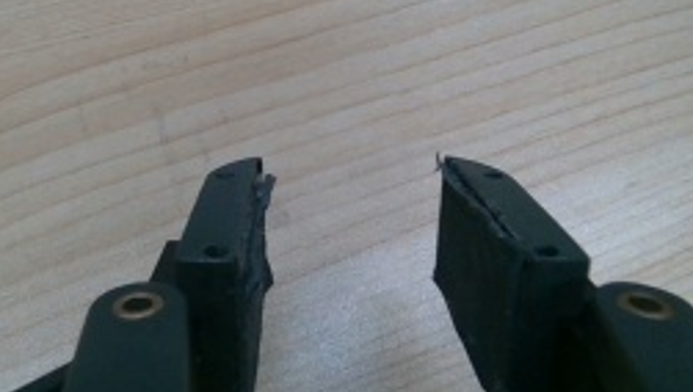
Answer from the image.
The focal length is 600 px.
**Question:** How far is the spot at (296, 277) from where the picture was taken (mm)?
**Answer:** About 133 mm

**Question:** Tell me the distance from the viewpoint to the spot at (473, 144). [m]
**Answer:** About 0.153 m

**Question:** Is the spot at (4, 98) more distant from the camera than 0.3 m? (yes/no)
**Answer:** No

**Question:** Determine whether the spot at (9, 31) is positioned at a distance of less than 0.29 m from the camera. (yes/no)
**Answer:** Yes

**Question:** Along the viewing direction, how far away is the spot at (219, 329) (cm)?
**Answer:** About 7.6 cm

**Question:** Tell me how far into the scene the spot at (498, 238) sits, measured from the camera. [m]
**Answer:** About 0.079 m

